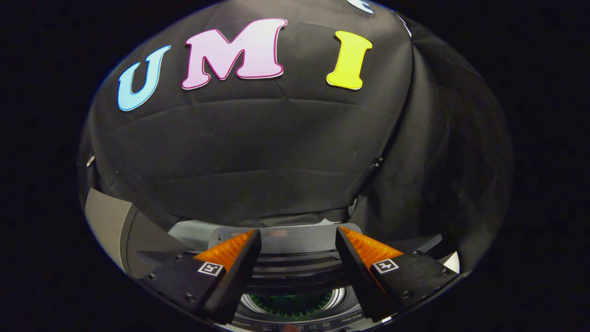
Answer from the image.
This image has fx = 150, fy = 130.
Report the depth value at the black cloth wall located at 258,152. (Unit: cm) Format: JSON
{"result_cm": 59.3}
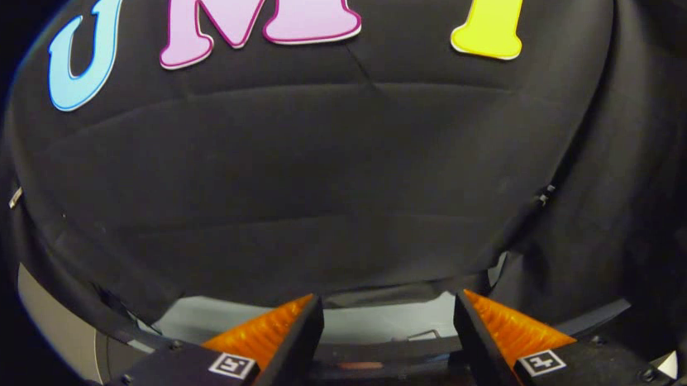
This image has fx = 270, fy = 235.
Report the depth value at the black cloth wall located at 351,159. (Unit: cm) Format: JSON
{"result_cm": 52.5}
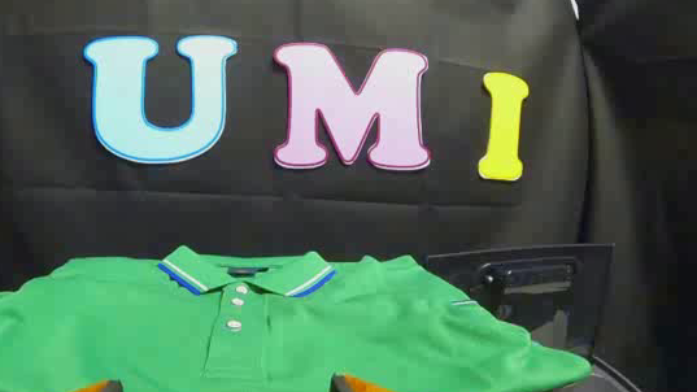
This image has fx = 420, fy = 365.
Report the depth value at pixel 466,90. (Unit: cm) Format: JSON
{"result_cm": 103.4}
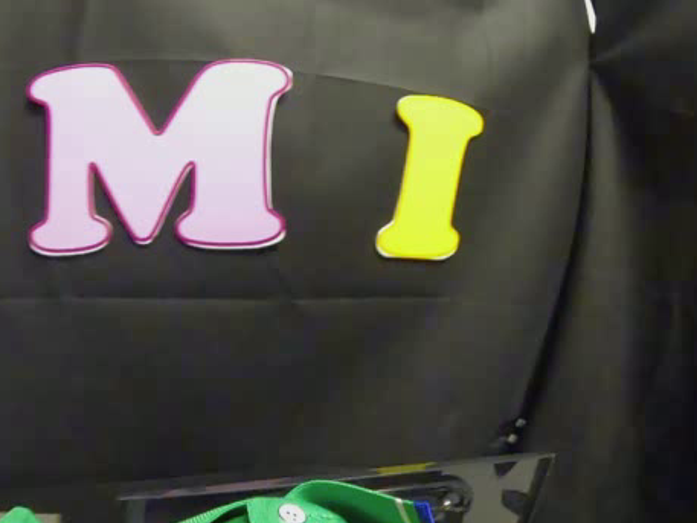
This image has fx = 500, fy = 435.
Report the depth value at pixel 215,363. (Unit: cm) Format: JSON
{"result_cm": 71.9}
